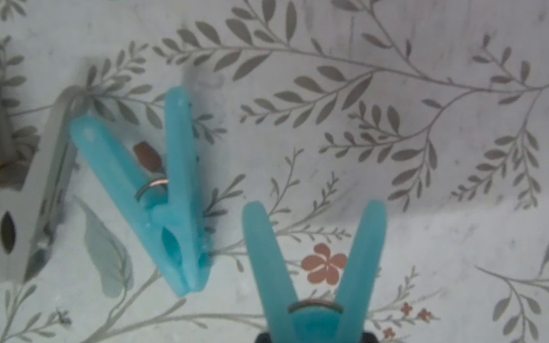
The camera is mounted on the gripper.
Input: Find which of the spot at (385, 310) and the spot at (57, 123) lies farther from the camera.
A) the spot at (385, 310)
B) the spot at (57, 123)
Output: A)
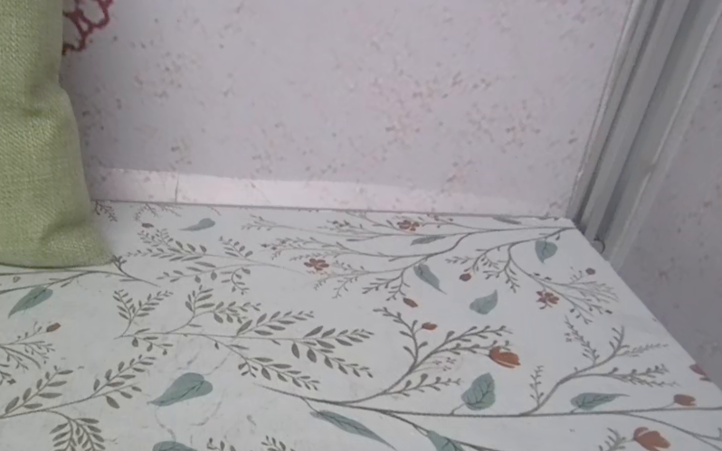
Input: Find which of the spot at (52, 138) and the spot at (347, 180) lies farther from the camera.
A) the spot at (52, 138)
B) the spot at (347, 180)
Output: B)
